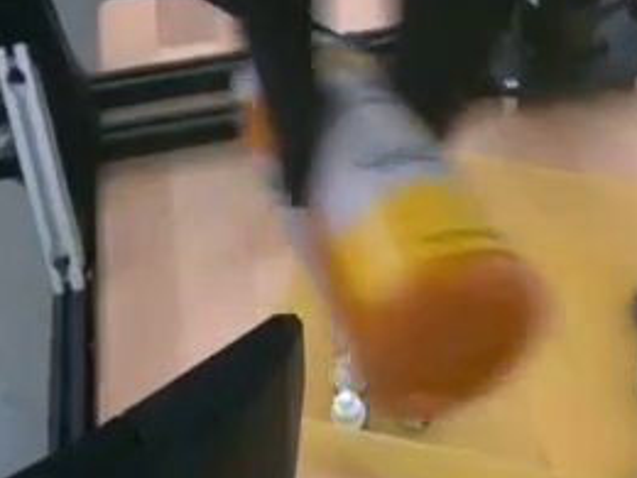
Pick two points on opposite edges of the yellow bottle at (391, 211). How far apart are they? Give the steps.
Physical size ≈ 6.8 cm
Opposite edges: (320, 57), (476, 395)
Size in pixels = sqrt((476 - 320)^2 + (395 - 57)^2) = 372 px
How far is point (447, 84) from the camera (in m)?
0.160
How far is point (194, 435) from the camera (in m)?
0.070
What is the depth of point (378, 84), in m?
0.156
